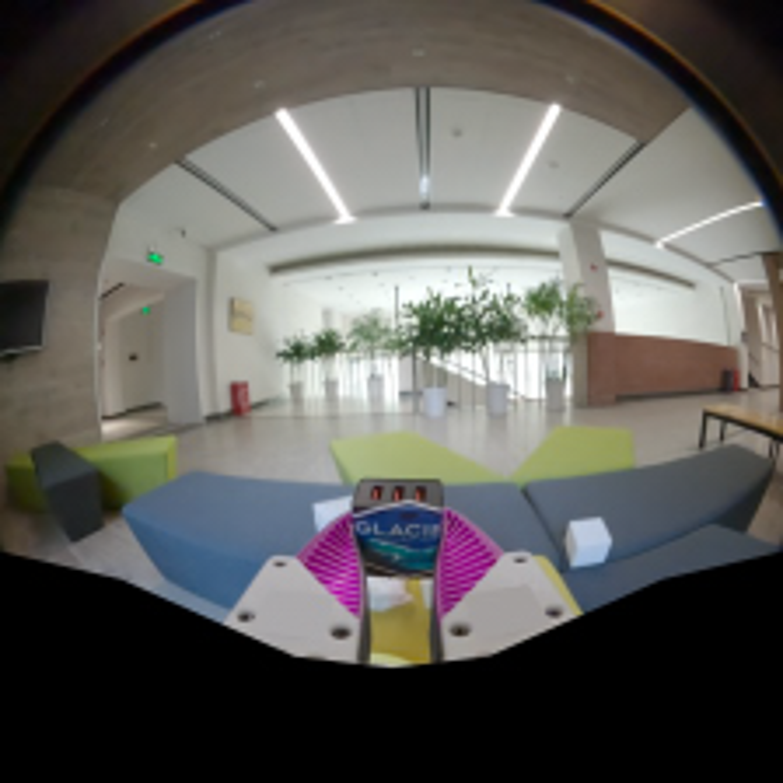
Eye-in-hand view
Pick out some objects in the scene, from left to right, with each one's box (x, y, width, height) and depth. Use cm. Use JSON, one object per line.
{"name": "red fire extinguisher box", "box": [231, 381, 21, 35], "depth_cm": 487.6}
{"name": "framed picture", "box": [231, 297, 24, 39], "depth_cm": 525.3}
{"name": "potted plant", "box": [276, 336, 35, 66], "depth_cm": 612.9}
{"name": "potted plant", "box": [311, 329, 35, 73], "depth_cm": 604.4}
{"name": "white cube", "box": [311, 496, 42, 35], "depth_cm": 59.9}
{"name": "green bench", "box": [329, 426, 307, 63], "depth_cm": 115.8}
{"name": "potted plant", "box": [350, 311, 42, 87], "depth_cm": 607.9}
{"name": "potted plant", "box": [402, 290, 63, 126], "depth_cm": 383.1}
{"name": "potted plant", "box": [461, 269, 67, 147], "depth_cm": 379.1}
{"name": "potted plant", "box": [524, 280, 77, 129], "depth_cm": 380.6}
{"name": "white cube", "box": [566, 517, 46, 49], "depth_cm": 44.4}

